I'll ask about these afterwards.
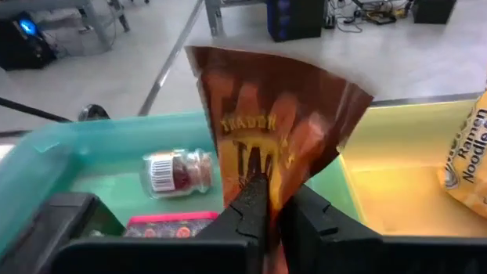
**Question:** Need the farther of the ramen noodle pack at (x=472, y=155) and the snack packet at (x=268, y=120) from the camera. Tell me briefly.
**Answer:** The ramen noodle pack is deeper.

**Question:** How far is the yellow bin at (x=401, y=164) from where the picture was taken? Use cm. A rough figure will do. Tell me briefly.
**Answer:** The yellow bin at (x=401, y=164) sits about 22 centimetres away.

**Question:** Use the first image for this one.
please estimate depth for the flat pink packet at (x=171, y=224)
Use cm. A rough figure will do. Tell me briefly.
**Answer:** Approximately 16 centimetres.

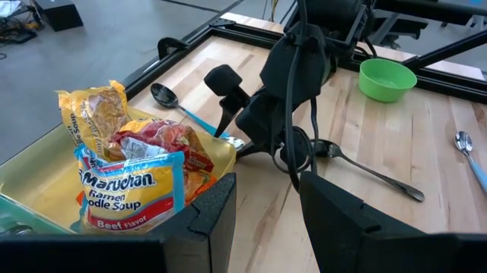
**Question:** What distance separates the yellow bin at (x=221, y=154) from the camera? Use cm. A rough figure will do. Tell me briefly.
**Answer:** The yellow bin at (x=221, y=154) sits about 36 centimetres away.

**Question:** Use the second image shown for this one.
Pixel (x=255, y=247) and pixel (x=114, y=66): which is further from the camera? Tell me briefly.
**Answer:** Probably pixel (x=114, y=66).

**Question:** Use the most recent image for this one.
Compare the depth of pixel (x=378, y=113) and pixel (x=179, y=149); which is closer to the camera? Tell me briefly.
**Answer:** I'd say pixel (x=179, y=149).

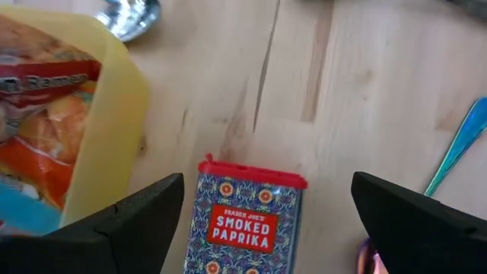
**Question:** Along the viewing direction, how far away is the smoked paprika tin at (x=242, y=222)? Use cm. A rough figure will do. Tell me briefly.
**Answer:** Depth: 14 centimetres.

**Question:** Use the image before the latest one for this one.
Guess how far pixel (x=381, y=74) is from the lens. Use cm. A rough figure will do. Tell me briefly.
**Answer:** Around 58 centimetres.

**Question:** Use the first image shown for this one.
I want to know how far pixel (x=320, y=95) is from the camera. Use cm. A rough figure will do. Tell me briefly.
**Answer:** I'd estimate 8 centimetres.

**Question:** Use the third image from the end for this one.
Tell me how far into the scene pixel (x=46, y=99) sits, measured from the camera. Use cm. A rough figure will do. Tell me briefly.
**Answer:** 205 centimetres.

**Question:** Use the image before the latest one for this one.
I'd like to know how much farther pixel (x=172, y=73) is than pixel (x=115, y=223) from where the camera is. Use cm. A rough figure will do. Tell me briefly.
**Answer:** About 33 centimetres further away.

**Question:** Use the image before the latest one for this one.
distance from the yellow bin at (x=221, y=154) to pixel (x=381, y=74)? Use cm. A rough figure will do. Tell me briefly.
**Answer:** It's about 45 centimetres.

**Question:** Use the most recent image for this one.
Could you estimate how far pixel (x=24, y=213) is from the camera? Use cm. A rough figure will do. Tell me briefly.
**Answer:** The camera is 12 centimetres from pixel (x=24, y=213).

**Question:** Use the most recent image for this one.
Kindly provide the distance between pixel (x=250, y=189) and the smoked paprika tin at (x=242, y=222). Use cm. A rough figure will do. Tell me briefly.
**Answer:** My estimate is 2 centimetres.

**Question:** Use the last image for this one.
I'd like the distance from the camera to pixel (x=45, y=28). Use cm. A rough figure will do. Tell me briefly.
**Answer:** 15 centimetres.

